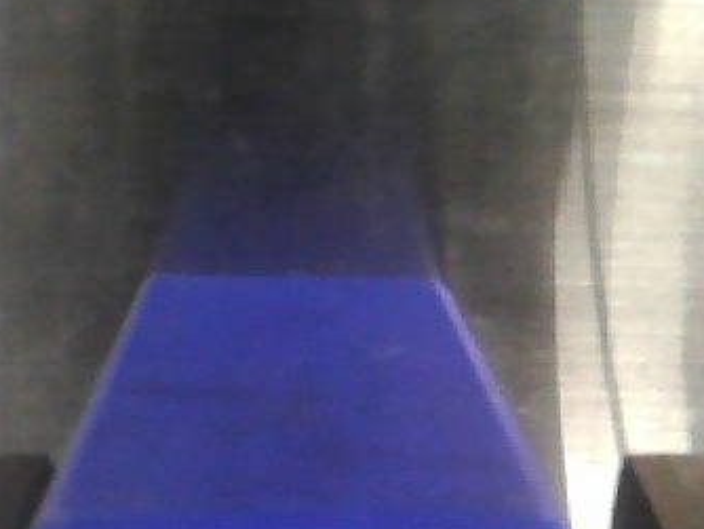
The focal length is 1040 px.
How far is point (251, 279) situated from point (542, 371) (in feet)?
0.152

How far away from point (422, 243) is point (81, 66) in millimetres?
54

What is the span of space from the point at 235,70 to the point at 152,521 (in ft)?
0.247

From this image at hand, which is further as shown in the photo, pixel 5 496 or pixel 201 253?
pixel 201 253

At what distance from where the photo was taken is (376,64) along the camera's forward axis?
0.145m

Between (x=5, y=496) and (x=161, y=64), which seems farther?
(x=161, y=64)

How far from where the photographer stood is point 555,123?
15.0cm

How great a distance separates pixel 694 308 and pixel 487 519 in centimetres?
8.1

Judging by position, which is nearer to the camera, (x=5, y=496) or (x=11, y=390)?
(x=5, y=496)

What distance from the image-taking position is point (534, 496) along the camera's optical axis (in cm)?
9.3

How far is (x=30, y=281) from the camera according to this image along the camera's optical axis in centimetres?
14.8

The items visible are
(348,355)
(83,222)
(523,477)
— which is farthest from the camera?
(83,222)

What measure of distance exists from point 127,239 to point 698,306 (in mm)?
85

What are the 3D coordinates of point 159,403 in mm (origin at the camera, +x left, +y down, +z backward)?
(20, 14, -108)

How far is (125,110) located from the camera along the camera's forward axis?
144 mm

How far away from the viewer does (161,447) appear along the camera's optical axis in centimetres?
9.8

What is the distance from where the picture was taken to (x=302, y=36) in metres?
0.144

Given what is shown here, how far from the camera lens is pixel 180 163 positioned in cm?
14.7

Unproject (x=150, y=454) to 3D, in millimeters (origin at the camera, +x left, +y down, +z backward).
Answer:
(19, 18, -97)

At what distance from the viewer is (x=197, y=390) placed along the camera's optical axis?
0.111m

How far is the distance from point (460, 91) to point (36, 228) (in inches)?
2.47

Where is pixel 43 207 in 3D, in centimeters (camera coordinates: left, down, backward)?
(4.4, -0.8, -14.6)

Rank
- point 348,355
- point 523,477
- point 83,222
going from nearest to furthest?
1. point 523,477
2. point 348,355
3. point 83,222
